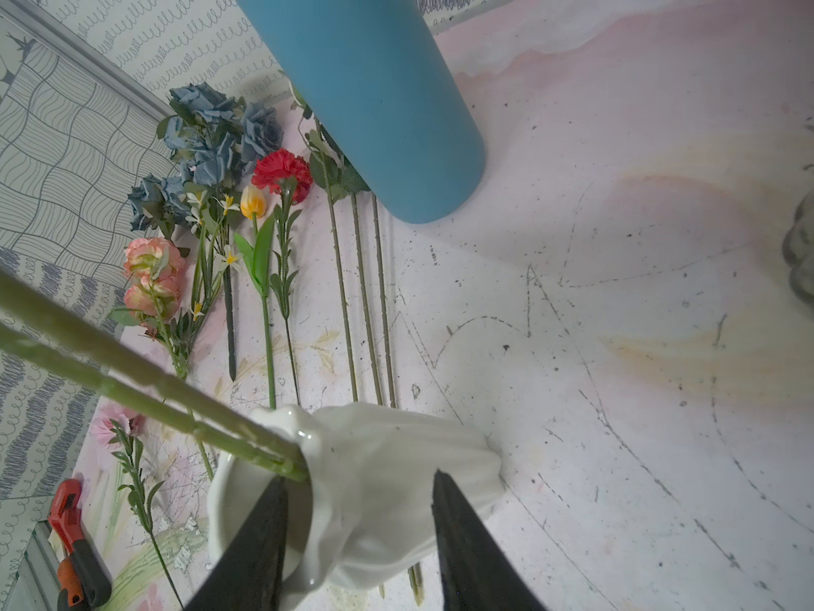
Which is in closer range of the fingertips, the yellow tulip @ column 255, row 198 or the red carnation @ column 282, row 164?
the red carnation

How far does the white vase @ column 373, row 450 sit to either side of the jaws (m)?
right by 0.005 m

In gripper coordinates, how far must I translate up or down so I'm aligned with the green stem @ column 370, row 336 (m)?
down by 0.078 m

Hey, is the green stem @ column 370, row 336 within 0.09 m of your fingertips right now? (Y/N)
N

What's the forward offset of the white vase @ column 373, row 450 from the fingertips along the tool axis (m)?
approximately 0.020 m

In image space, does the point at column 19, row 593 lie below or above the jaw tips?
below

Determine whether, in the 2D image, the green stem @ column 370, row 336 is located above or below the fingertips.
above

